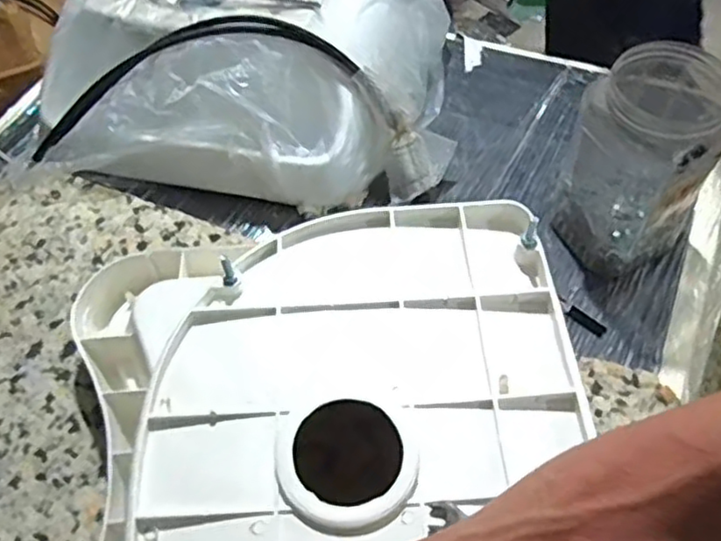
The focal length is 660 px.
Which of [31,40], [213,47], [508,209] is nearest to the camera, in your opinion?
[508,209]

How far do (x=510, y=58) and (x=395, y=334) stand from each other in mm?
801

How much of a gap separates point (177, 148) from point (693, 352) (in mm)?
773

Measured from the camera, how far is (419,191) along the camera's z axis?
1005 millimetres

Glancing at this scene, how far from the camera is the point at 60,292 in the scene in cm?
89.4

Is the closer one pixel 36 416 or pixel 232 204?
pixel 36 416

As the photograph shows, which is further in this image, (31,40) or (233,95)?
(31,40)

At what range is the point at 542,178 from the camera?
1.04 m

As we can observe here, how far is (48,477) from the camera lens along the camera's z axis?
0.75m

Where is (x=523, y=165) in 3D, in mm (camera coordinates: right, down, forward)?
(263, -169, 1060)

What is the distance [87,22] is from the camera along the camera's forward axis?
99.3 centimetres

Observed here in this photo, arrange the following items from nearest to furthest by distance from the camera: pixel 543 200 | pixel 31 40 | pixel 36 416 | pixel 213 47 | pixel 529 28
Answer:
1. pixel 36 416
2. pixel 213 47
3. pixel 543 200
4. pixel 31 40
5. pixel 529 28

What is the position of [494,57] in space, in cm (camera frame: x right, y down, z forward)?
(24.5, -39.0, 120.3)

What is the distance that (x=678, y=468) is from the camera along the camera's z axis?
283 millimetres

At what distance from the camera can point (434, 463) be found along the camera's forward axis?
0.52 m

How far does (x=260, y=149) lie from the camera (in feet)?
3.17

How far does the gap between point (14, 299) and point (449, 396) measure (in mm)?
647

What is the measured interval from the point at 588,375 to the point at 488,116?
52.7 centimetres

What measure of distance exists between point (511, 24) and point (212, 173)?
1.37 meters

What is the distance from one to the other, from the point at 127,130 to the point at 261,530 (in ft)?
2.18

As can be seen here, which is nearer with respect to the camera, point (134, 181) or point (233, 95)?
point (233, 95)

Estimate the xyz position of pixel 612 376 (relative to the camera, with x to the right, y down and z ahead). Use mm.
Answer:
(290, 122, 751)

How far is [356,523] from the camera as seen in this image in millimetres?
484
